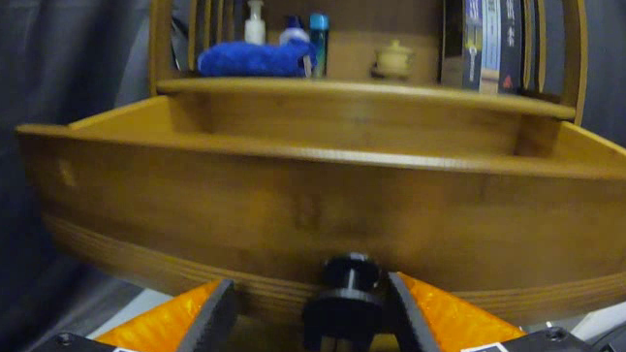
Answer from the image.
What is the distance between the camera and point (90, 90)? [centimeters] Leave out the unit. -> 87.2
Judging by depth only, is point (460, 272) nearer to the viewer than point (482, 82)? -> yes
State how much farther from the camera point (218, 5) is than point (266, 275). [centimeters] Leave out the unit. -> 34.8
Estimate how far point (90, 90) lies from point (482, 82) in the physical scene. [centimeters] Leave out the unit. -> 115.3
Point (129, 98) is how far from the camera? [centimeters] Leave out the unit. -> 104.9
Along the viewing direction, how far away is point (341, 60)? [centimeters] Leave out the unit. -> 70.9
